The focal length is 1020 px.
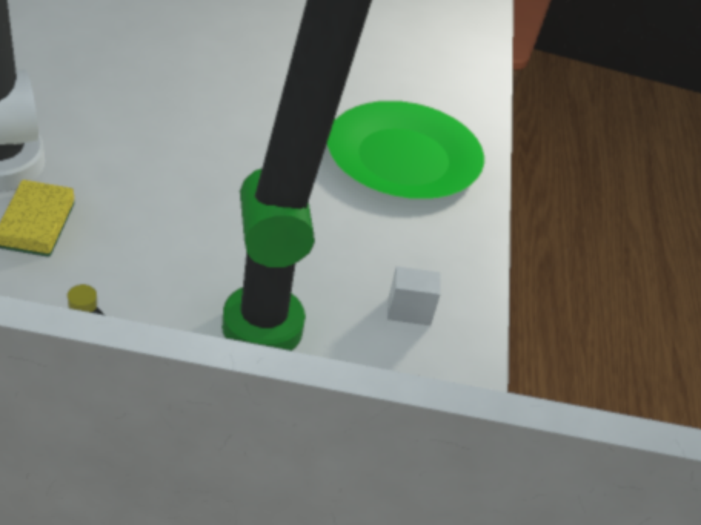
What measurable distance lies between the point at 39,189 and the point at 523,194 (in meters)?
1.84

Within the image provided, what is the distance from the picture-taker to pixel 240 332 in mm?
1185

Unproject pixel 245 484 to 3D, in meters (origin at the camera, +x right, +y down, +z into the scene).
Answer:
(-0.060, 0.128, 0.578)

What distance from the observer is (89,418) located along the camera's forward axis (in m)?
0.55

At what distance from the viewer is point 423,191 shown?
1.46 metres

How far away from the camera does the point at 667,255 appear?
2.83 meters

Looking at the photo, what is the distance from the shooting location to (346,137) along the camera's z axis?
1524 mm

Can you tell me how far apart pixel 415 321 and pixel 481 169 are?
31.9 cm

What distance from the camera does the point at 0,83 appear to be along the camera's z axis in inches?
50.09

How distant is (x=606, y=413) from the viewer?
527mm

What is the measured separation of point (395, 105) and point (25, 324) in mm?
1137

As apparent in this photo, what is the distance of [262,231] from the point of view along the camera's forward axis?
3.501 feet

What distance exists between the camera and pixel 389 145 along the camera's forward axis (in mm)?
1538

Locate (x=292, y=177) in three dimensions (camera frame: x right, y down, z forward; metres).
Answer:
(-0.059, -0.087, 1.038)

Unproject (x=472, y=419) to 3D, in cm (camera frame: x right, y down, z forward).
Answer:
(6.1, 7.9, 51.4)
